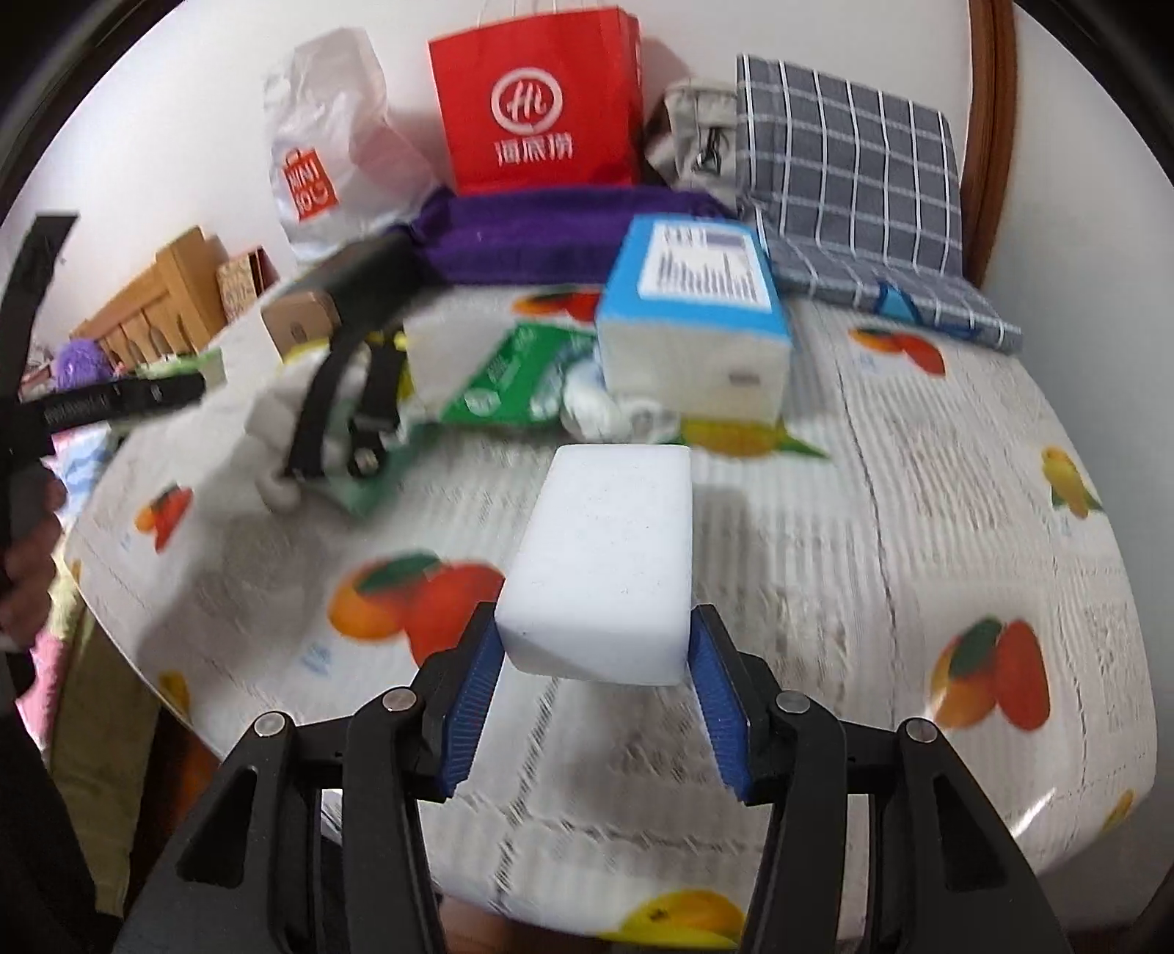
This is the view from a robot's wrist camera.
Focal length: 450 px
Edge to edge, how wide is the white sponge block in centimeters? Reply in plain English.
That'd be about 4.7 cm.

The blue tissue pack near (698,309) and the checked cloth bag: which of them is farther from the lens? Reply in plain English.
The checked cloth bag, it's more distant.

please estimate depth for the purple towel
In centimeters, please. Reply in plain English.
Roughly 42.1 cm.

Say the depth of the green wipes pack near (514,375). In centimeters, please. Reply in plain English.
Looks like 22.7 cm.

